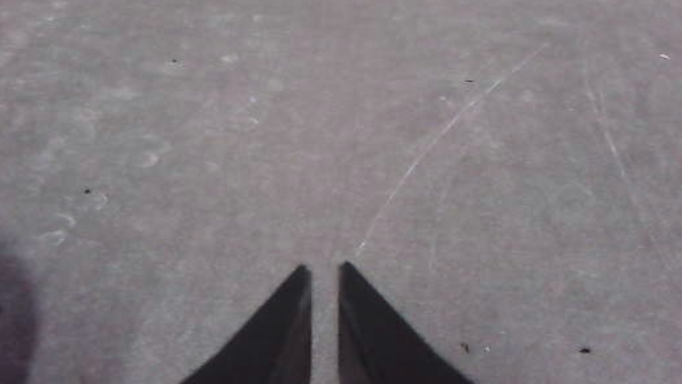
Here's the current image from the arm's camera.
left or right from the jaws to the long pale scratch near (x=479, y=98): Right.
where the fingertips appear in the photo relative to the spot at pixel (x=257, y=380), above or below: Above.
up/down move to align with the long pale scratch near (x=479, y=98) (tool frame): 2.2in down.
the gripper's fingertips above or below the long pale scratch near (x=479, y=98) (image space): Below.
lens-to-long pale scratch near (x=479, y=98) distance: 17.4in.
